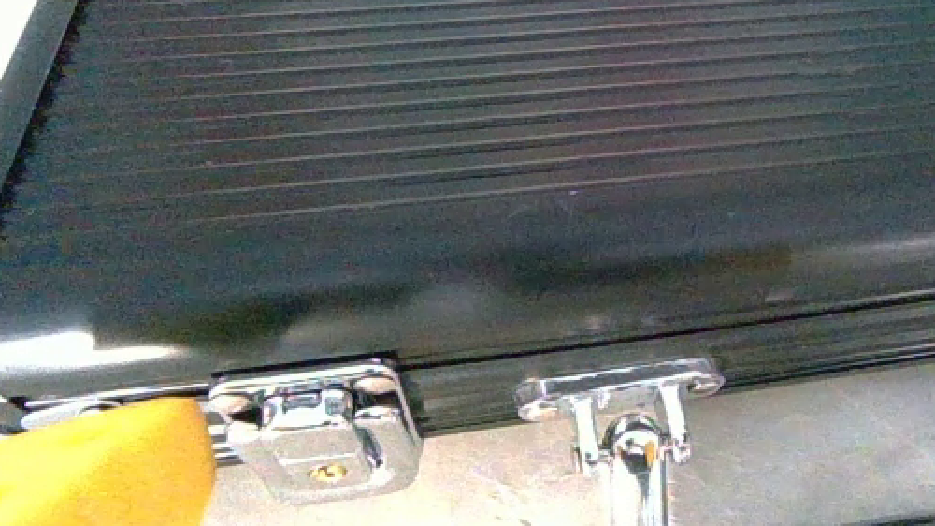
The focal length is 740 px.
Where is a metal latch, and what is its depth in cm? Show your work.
Position in the image: (320, 433)
Endpoints: (228, 445), (413, 423)
Apparent span = sqrt((413 - 228)^2 + (445 - 423)^2) = 186 px
True span: about 2.7 cm
Depth = focal length * true span / apparent span = 740 * 2.7 / 186 = 10.7 cm
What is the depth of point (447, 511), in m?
0.14
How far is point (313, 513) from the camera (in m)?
0.14
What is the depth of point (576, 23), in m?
0.13
